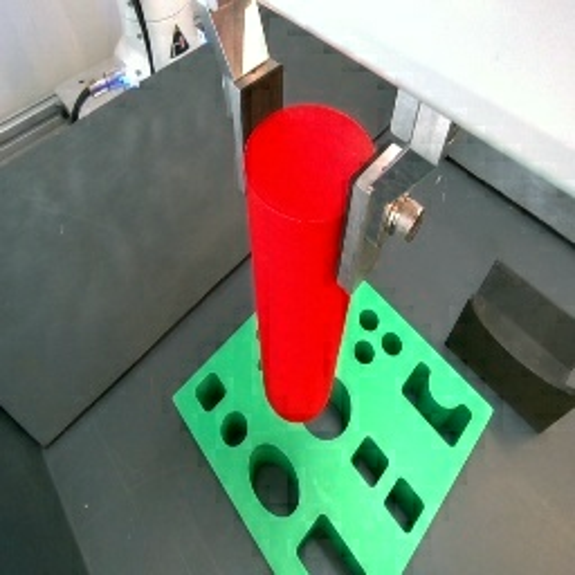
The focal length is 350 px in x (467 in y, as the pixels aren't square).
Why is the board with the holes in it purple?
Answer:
The board with the holes in it is green, not purple.
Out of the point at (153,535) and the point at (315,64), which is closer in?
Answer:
point at (153,535)
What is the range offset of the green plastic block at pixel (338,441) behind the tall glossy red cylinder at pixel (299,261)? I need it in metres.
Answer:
0.201
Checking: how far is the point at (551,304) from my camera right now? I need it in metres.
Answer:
0.421
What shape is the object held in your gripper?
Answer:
It is shaped like a long cylinder.
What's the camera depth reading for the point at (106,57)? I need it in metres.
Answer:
0.778
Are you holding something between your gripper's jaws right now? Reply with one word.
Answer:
Yes
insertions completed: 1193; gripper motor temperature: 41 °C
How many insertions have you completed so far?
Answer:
I have completed 1193 insertions so far.
